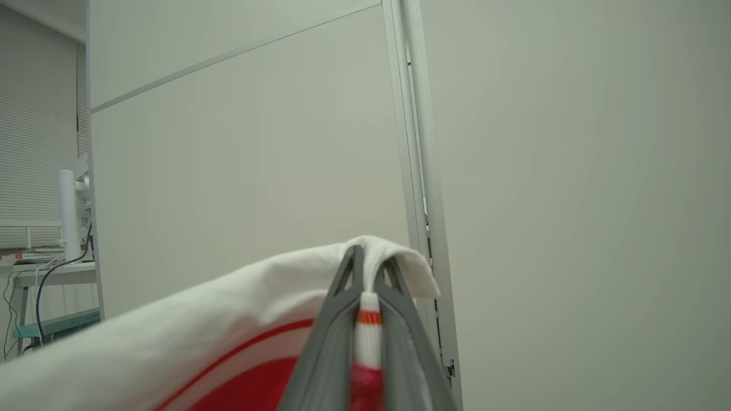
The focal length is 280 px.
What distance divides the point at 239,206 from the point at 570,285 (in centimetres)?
68.0

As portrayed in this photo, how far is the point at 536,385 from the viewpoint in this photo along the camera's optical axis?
50.0 cm

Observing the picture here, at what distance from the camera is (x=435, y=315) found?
1.815 ft

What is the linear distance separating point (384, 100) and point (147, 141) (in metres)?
0.626

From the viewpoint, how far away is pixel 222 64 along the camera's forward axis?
0.631m

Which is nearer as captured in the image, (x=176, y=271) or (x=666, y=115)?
(x=666, y=115)

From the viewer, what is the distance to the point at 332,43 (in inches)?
21.69

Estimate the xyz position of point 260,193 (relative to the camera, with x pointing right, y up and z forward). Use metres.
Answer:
(-0.234, 0.074, 0.625)

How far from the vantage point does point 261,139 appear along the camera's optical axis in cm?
61.3

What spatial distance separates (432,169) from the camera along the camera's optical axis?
1.715 feet

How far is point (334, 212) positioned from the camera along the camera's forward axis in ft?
1.892

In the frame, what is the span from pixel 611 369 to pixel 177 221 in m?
0.963

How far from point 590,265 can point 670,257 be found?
116 millimetres

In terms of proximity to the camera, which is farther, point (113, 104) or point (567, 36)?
point (113, 104)

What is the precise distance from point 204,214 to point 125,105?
391mm

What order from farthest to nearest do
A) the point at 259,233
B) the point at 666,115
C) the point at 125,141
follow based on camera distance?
the point at 125,141 → the point at 259,233 → the point at 666,115

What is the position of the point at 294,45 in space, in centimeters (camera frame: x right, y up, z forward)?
(-14.6, 37.4, 57.4)

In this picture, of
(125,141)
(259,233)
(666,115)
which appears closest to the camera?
(666,115)

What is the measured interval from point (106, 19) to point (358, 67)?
752mm

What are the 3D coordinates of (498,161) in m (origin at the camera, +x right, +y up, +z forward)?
(0.234, 0.117, 0.495)

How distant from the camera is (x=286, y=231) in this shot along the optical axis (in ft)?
2.012

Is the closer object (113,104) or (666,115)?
(666,115)

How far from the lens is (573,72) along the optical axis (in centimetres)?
44.6
